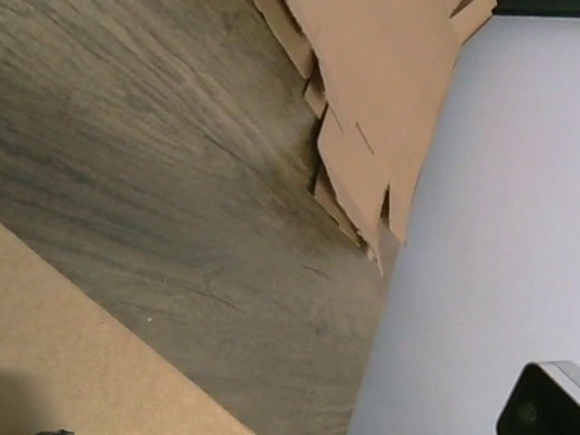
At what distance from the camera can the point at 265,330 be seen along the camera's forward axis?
0.52m

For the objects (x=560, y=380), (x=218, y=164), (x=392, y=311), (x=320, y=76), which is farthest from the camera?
(x=392, y=311)

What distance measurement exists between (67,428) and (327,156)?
444 mm

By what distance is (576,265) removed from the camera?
0.70 m

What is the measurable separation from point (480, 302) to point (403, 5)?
15.08 inches

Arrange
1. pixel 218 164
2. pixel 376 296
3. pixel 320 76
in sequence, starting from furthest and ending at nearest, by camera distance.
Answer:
1. pixel 376 296
2. pixel 320 76
3. pixel 218 164

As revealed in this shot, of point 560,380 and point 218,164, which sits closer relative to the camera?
point 560,380

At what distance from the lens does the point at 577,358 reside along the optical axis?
671mm

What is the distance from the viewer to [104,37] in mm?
326

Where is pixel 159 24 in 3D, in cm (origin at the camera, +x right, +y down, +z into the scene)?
(-7.7, -11.4, 35.7)

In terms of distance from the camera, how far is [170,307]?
0.41 m

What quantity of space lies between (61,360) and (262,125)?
1.226ft

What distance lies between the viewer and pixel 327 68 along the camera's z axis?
50.9 cm

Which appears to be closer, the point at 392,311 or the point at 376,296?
the point at 376,296

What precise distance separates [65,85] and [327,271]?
0.35 m

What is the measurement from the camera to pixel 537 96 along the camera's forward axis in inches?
31.29

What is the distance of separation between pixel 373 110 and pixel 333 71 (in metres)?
0.10

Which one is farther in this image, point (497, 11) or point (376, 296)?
point (497, 11)

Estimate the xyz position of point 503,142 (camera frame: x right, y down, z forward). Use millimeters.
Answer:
(300, -105, 796)

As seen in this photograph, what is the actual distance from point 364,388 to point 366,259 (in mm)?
212

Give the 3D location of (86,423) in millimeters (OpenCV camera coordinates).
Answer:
(-37, 37, 106)

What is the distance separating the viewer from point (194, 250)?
0.42 m

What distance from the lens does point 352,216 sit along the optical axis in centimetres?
58.3
